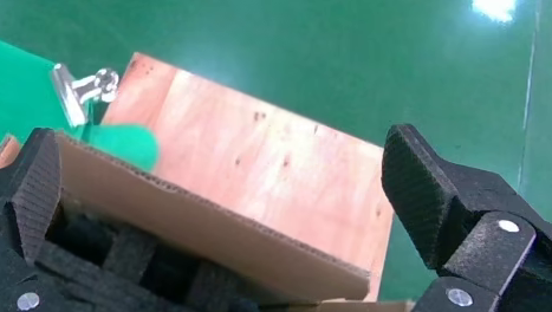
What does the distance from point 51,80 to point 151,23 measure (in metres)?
0.126

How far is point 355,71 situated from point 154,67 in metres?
0.227

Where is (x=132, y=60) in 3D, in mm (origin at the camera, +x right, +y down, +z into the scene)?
(-148, -98, 513)

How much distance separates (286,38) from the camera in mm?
584

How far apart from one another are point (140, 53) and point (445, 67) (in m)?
0.351

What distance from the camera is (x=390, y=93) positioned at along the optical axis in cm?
60.1

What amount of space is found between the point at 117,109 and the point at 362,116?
0.265 m

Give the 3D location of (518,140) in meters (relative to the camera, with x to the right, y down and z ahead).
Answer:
(0.267, -0.020, 0.630)

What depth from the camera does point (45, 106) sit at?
49.5cm

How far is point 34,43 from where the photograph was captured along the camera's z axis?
0.505 metres

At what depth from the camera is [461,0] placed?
2.162ft

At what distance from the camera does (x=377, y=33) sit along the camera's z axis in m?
0.617

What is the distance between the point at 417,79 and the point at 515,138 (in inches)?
5.00

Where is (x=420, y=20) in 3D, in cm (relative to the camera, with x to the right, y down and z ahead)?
(16.8, -16.2, 63.6)

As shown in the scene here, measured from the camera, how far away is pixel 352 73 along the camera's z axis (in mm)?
595

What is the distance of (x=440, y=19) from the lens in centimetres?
64.5

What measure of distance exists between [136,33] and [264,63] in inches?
5.67

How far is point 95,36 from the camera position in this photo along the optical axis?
1.720 ft
